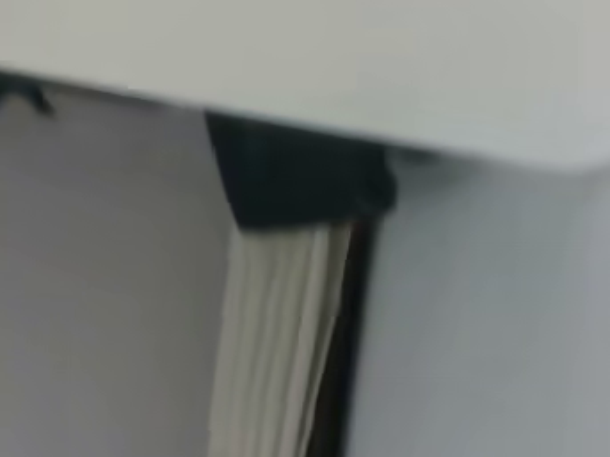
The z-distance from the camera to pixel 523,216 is 84.2 cm.
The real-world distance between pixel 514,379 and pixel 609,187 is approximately 18.5 cm.
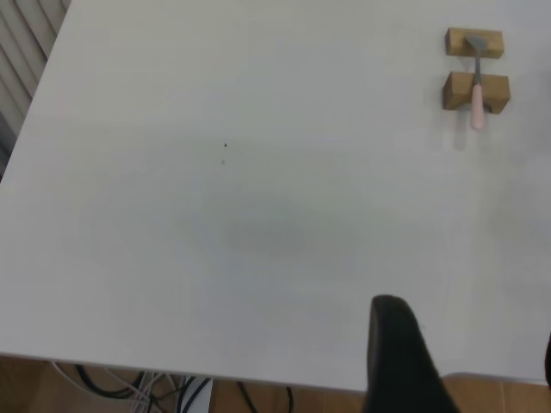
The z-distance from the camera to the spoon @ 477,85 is 55.0 cm.
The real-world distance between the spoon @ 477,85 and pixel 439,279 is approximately 20.7 cm.
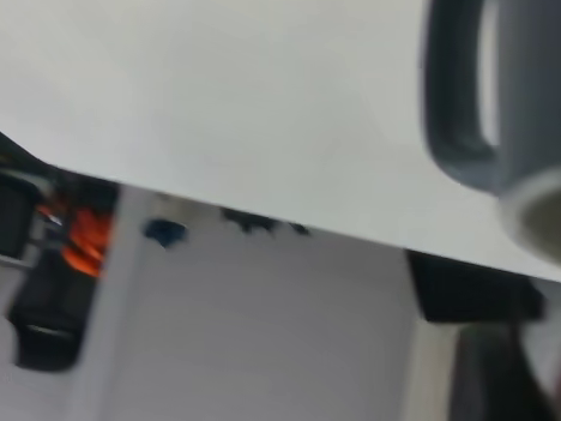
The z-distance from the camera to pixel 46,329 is 314.8 cm.
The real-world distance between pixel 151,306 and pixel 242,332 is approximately 20.8 cm.
